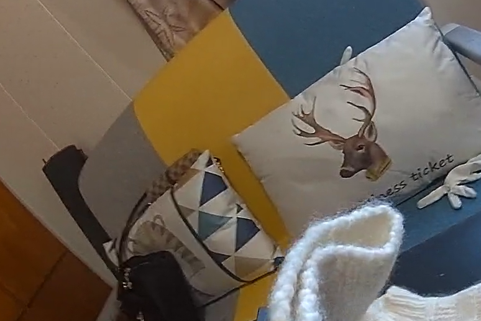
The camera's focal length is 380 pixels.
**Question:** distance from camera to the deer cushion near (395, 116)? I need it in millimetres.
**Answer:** 674mm

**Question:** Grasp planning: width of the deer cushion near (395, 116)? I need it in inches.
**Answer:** 11.6in

